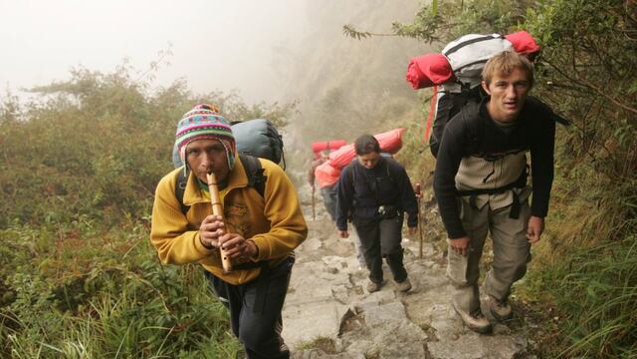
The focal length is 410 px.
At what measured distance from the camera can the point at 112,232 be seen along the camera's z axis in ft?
20.6

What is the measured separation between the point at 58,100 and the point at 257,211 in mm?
12255

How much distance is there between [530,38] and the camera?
9.87ft

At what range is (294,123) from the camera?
33.8 meters

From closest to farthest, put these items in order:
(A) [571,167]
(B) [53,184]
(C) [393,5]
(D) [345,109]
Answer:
(A) [571,167] < (B) [53,184] < (D) [345,109] < (C) [393,5]

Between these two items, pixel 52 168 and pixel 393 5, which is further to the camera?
pixel 393 5

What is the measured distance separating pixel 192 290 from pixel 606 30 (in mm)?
4513

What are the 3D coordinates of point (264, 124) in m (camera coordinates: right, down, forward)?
(-0.48, -0.49, 3.62)

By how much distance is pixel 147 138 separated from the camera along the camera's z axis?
32.4 feet

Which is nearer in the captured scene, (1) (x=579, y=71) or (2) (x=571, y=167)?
(1) (x=579, y=71)

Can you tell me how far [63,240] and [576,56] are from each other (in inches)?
247

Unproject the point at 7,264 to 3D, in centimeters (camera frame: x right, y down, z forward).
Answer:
(-352, 96, 466)

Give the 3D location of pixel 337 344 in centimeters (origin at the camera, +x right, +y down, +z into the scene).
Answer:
(18, 156, 390)

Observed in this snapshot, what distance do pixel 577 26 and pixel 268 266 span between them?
286cm

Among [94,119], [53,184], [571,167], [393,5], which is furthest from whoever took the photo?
[393,5]

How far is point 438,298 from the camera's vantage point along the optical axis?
464 centimetres

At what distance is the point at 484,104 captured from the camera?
2.88 metres

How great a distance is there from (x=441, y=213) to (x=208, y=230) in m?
1.75

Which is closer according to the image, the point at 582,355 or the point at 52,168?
the point at 582,355

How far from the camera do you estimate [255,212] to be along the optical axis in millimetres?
2799

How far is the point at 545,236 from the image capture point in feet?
14.7

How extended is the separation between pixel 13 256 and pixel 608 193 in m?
6.34

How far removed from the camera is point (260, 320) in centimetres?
285
